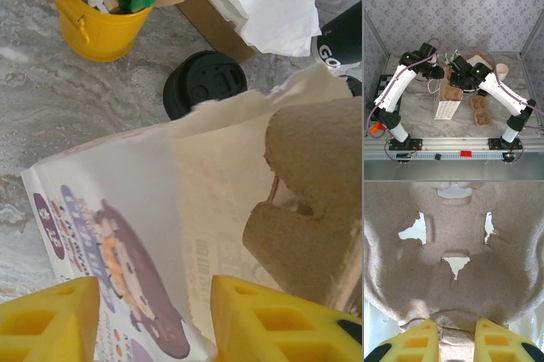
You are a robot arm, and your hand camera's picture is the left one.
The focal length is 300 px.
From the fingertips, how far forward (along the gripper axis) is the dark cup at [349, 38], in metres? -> Around 0.350 metres to go.
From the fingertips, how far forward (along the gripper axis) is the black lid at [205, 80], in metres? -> Around 0.275 metres to go.
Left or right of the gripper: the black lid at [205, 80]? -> Going by the photo, right.
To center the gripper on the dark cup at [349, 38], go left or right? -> Looks like right.
